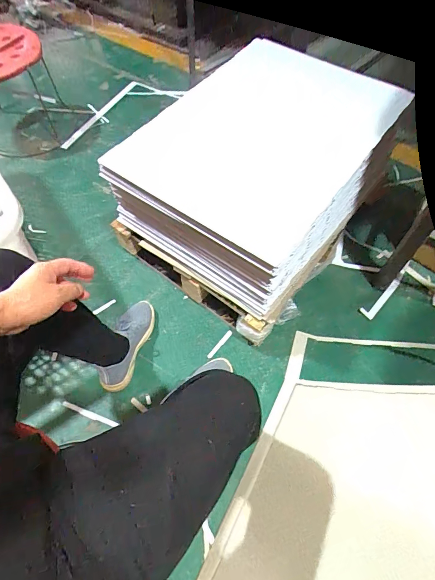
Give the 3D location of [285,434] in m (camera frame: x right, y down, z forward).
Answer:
(0.163, 0.349, 0.851)

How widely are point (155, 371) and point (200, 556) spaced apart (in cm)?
40.6

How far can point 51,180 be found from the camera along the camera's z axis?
122.1 cm

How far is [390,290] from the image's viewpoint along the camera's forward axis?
100.0cm

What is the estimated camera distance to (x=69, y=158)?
1.22m

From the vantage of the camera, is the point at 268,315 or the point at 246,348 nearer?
the point at 268,315

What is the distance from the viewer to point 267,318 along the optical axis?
2.731 feet

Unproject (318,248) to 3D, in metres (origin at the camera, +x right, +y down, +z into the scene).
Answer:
(0.252, -0.104, 0.884)

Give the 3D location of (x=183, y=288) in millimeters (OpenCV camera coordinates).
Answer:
(-96, -4, 1010)

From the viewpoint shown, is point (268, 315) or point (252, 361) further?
point (252, 361)

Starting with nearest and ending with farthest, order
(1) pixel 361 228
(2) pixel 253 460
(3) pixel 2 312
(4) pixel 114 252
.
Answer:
1. (3) pixel 2 312
2. (2) pixel 253 460
3. (4) pixel 114 252
4. (1) pixel 361 228

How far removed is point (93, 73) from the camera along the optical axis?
1.39 meters

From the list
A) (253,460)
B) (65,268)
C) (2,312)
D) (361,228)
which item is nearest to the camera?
(2,312)

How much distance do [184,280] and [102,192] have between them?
0.49 meters

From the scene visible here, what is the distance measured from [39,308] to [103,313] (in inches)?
23.57

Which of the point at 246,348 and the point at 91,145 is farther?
the point at 91,145

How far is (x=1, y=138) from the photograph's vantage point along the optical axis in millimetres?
1409

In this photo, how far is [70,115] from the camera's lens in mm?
1291

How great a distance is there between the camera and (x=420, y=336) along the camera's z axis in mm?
952

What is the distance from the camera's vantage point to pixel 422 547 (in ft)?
1.87

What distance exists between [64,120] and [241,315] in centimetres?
103.3

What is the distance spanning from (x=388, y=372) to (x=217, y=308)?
468 millimetres

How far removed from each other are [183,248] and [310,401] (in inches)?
18.76
